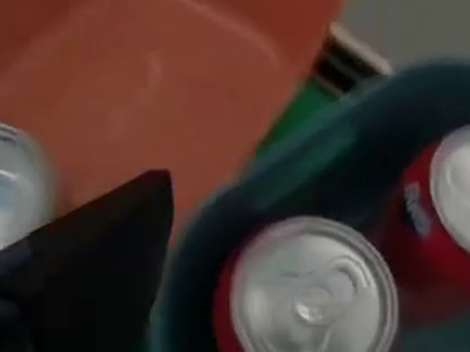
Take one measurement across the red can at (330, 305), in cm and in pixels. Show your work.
Physical size ≈ 6.2 cm
Edge pixels: (215, 305), (397, 305)
Apparent size = 397 - 215 = 182 px
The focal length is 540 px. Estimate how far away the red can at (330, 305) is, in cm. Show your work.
Distance = focal length × physical size / apparent size = 540 × 6.2 / 182 = 18.4 cm
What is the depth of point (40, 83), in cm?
33.1
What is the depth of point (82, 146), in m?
0.316
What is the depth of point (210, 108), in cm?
33.8
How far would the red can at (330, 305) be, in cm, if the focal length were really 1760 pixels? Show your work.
Distance = focal length × physical size / apparent size = 1760 × 6.2 / 182 = 60.0 cm
